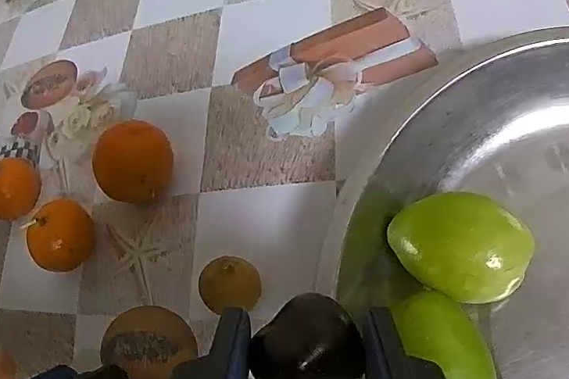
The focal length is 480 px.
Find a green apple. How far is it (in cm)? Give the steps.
Pixel: (461, 245)
Opposite edges: (427, 286), (497, 201)
Size in pixels = sqrt((497 - 427)^2 + (286 - 201)^2) = 110 px
Physical size: about 3.9 cm
Distance from the camera = focal length * physical size / size in pixels = 480 * 3.9 / 110 = 17.0 cm
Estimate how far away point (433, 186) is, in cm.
19.1
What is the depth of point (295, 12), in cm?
25.6
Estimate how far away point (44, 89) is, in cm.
29.2
